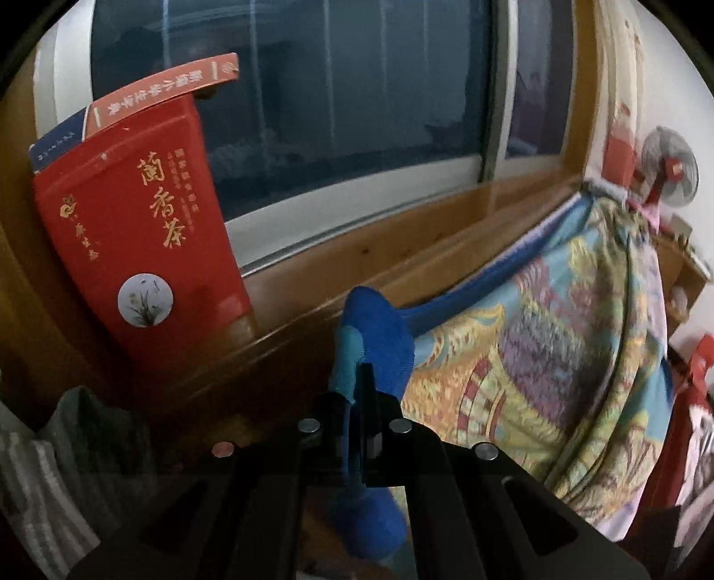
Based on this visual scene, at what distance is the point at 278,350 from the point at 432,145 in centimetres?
41.0

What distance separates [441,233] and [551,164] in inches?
31.62

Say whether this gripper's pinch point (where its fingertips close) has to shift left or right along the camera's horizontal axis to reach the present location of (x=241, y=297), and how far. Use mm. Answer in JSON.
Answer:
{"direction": "left", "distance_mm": 95}

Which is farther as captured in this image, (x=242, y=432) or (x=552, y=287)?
(x=552, y=287)

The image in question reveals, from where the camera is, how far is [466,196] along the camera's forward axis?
488mm

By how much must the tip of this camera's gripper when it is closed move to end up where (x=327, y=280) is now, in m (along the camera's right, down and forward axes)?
(-0.032, -0.058, 0.188)

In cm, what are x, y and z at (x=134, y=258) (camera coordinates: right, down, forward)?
(-14.5, -2.8, 13.6)

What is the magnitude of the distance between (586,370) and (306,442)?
0.419 metres

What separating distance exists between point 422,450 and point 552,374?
337 millimetres

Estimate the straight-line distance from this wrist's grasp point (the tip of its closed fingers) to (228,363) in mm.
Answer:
155

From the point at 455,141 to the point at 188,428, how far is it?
1.941 feet

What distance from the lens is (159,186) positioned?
0.123m

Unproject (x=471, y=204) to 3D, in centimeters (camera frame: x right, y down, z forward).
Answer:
(21.9, -18.2, 46.5)

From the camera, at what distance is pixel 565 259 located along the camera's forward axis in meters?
0.444

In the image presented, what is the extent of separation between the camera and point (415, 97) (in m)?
0.331

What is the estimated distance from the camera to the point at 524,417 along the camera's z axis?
0.842ft

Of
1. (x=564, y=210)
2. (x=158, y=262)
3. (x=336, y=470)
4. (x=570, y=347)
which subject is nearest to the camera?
(x=336, y=470)

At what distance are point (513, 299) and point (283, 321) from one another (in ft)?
0.997

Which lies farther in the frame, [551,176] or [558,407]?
[551,176]

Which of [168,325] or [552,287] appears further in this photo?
[552,287]

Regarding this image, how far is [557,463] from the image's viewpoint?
211 millimetres

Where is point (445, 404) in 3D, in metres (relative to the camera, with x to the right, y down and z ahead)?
(0.096, 0.111, 0.268)

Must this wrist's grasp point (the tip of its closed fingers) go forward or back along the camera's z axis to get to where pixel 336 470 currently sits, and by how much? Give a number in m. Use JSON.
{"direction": "back", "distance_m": 0.066}

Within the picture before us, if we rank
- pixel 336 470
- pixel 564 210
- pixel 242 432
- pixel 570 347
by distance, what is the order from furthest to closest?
pixel 564 210
pixel 570 347
pixel 242 432
pixel 336 470

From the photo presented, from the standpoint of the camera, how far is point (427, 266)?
339 mm

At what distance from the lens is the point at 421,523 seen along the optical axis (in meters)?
0.042

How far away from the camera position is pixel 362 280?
1.046 ft
